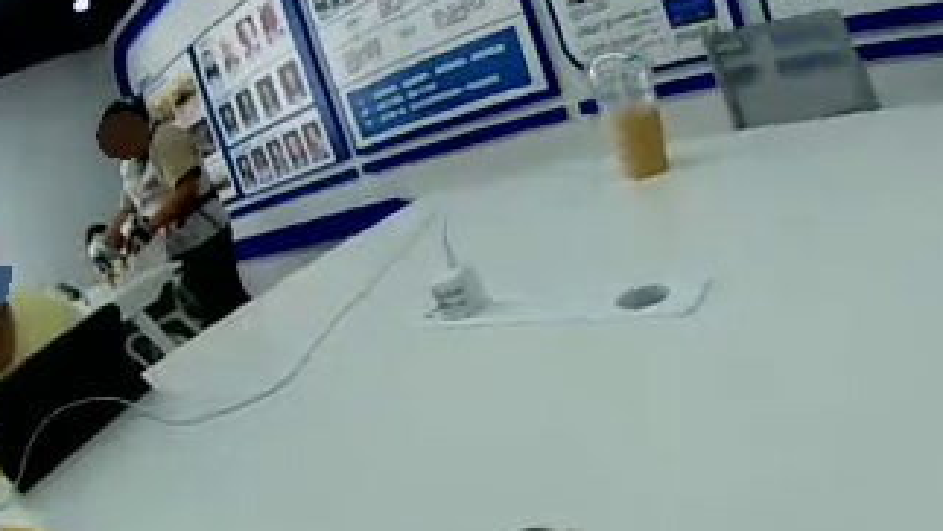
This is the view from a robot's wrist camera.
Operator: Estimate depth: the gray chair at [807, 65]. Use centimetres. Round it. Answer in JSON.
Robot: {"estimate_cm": 153}
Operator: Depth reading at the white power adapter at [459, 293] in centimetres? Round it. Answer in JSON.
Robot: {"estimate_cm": 52}
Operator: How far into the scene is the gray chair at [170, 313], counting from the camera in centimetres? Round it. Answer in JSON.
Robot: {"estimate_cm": 208}
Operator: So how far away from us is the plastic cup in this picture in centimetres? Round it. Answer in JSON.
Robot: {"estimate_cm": 79}
